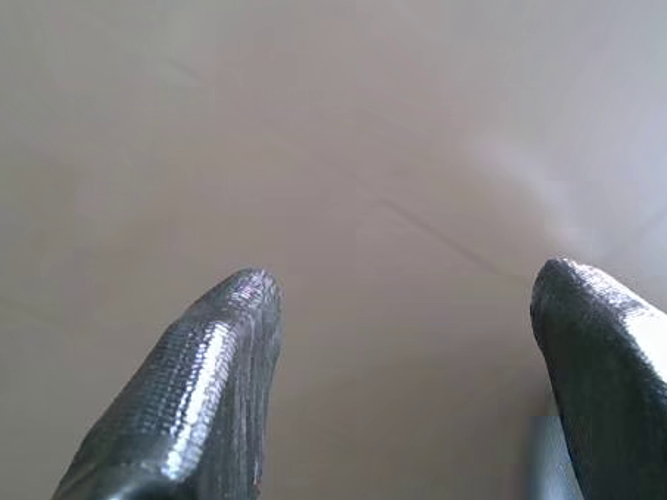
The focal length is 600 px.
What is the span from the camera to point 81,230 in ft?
1.472

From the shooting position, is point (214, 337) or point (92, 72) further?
point (92, 72)

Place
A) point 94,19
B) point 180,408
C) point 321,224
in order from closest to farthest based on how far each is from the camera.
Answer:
point 180,408
point 94,19
point 321,224

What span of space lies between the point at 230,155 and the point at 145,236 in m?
0.095

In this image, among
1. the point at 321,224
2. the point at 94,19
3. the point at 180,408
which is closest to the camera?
the point at 180,408

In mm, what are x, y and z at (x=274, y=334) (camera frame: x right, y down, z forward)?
(-10, 14, 100)

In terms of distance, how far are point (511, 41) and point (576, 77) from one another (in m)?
0.055

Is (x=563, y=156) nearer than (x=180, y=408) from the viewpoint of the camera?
No

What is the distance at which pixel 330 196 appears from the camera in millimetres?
445

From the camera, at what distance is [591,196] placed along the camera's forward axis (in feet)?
1.489

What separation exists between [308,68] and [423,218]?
14.7 centimetres

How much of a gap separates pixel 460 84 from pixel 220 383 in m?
0.364

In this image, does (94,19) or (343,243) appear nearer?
(94,19)

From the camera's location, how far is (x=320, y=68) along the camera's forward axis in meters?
0.386

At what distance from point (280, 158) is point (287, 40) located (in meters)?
0.083

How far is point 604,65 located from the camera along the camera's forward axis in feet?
1.285

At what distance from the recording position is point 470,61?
0.387 m

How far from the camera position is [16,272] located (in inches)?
18.36

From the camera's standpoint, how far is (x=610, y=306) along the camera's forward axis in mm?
78

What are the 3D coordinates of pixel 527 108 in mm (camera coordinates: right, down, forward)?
(135, -99, 408)

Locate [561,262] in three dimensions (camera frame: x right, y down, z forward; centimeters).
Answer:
(3.9, 0.2, 10.1)

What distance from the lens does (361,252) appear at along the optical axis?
1.564 feet

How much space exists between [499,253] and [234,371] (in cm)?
43.7
